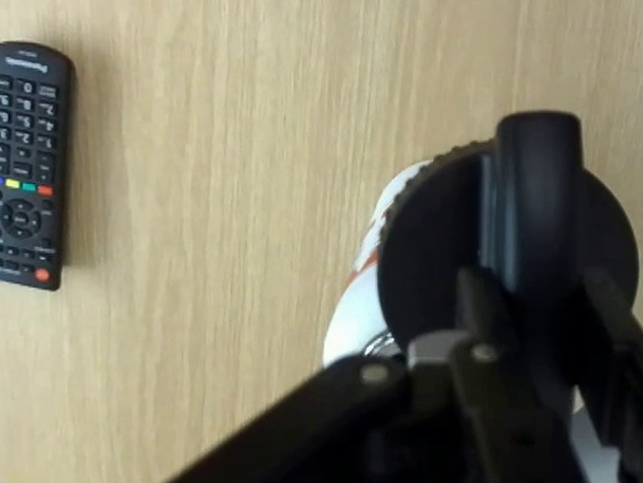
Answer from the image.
Could you check if point (519, 194) is closer to the camera than 30 cm?
yes
Which has the larger distance to the camera, point (48, 86) or point (473, 390)? Reply in plain English.
Point (48, 86) is further.
Can you see whether point (275, 99) or point (415, 205) is farther from the camera? Reply in plain English.
Point (275, 99), I'd say.
Say how far point (48, 86) is from point (519, 194). I need it in cm. A rough figure will do. Reply in plain English.
Around 40 cm, point to point.
Distance of point (27, 158) from the lens? I need it in cm. A rough figure will do. Reply in plain English.
About 50 cm from the camera.
